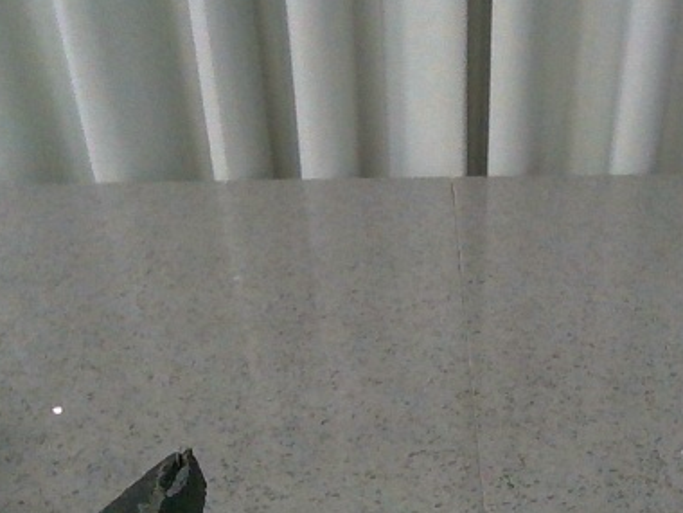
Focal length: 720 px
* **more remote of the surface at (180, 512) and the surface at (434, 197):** the surface at (434, 197)
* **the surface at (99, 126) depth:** 68.5 cm
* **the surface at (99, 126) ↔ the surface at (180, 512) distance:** 64.3 cm
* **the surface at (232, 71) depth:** 66.6 cm
